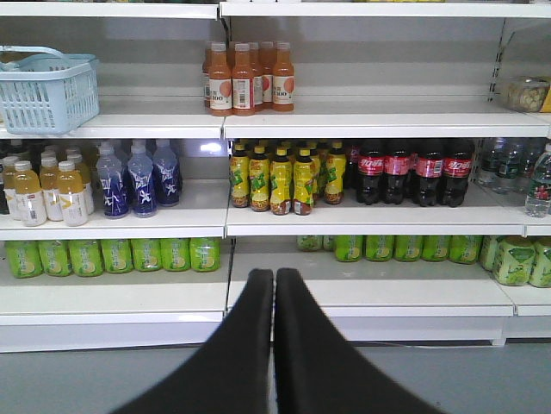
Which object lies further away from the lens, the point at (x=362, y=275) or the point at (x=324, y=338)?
The point at (x=362, y=275)
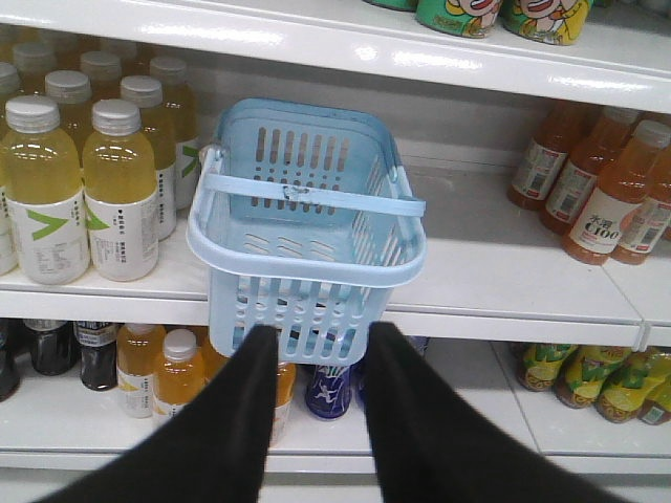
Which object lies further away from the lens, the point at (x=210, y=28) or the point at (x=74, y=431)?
The point at (x=74, y=431)
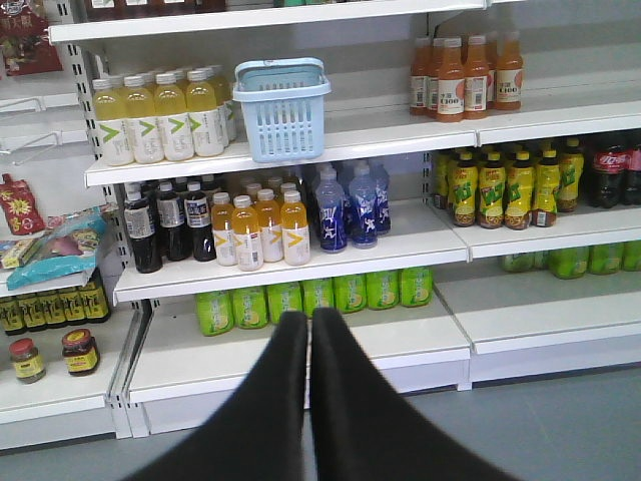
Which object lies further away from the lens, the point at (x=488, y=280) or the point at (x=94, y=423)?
The point at (x=488, y=280)
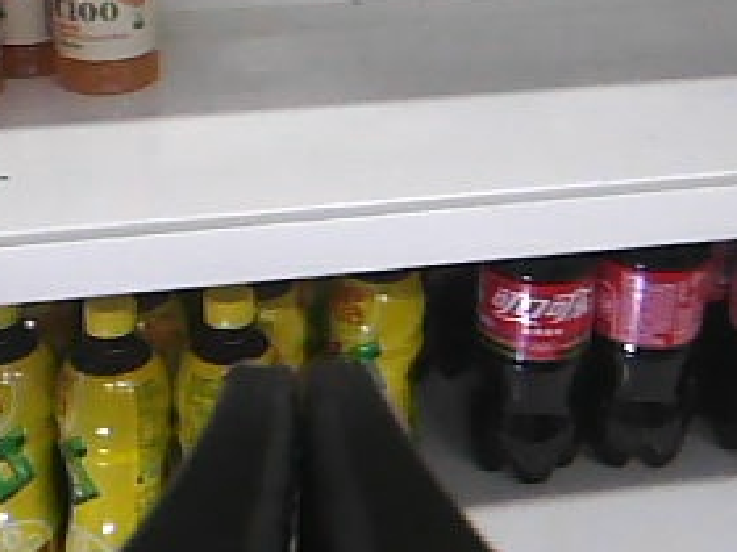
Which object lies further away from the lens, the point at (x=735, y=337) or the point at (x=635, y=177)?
The point at (x=735, y=337)
